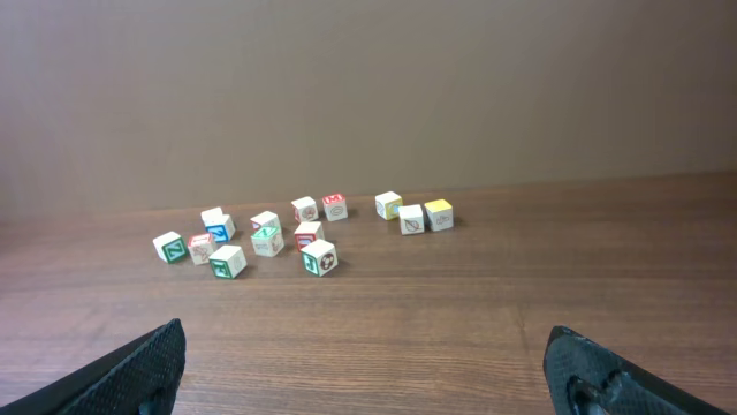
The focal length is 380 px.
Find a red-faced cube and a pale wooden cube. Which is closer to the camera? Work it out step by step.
Red-faced cube: at (308, 232), depth ≈ 49.0 cm
Pale wooden cube: at (318, 253), depth ≈ 44.3 cm
Comparison: 44.3 < 49.0
Closer to the camera: pale wooden cube
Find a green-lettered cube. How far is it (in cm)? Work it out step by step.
Position in the image: (169, 246)
Opposite edges: (163, 234), (177, 260)
Span in the image = √((177 - 163)² + (260 - 234)²) = 30 px
True span ≈ 4.3 cm
Distance = focal length × true span / span in the image = 380 × 4.3 / 30 = 54.5 cm
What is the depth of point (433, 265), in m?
0.436
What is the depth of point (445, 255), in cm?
45.3
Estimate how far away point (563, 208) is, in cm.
51.7
